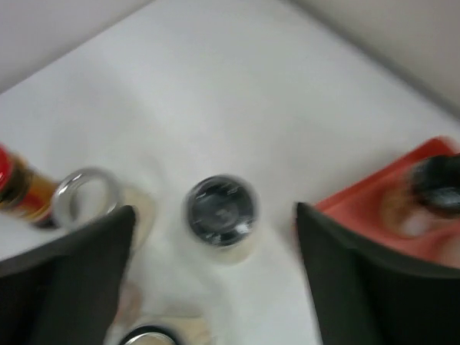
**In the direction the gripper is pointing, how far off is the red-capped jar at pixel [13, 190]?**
9.7 cm

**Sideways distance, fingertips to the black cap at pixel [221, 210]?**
0.2 cm to the right

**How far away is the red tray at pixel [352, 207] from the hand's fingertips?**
27.3 cm

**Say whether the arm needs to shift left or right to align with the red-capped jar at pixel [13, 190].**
left

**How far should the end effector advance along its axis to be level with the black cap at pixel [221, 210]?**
5.5 cm

